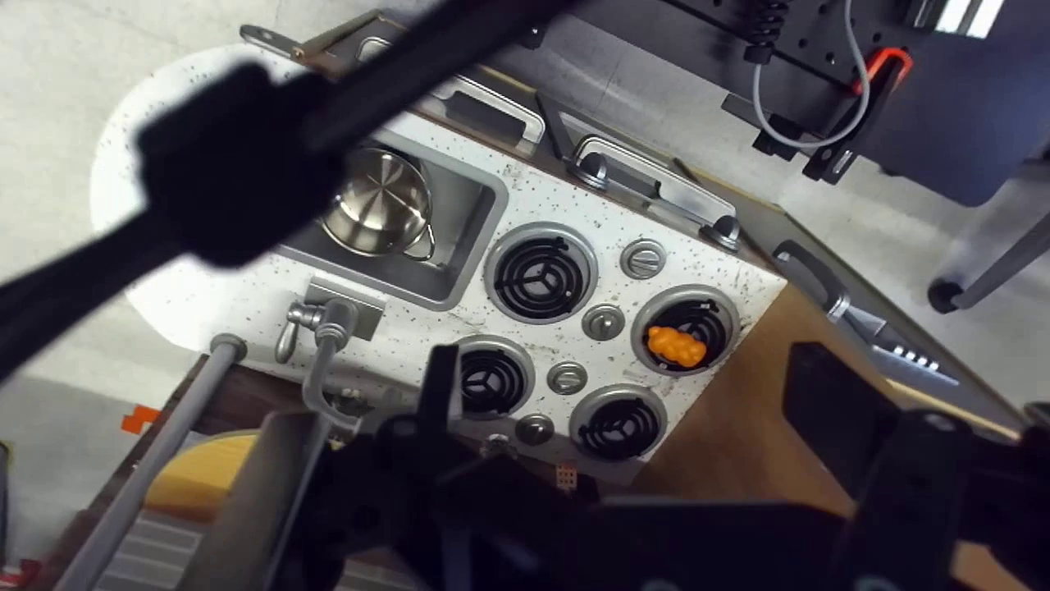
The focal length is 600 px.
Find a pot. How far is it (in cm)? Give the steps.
Location: (377, 218)
Edge pixels: (375, 255), (384, 148)
Apparent span = sqrt((384 - 375)^2 + (255 - 148)^2) = 107 px
True span: about 12.3 cm
Depth = focal length * true span / apparent span = 600 * 12.3 / 107 = 69.0 cm
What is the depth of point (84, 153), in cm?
117.4
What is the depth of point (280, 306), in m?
0.728
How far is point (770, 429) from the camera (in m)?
0.670
